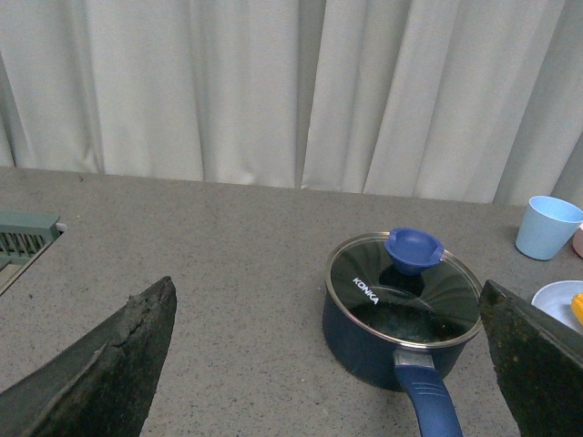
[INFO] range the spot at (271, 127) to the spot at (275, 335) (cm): 38.5
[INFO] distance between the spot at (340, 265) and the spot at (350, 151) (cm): 34.2
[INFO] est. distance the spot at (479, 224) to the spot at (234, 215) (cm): 44.8
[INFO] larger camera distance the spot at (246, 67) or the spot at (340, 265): spot at (246, 67)
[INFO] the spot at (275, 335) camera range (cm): 42.7
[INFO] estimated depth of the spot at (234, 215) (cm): 63.6
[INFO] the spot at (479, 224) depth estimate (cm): 66.8
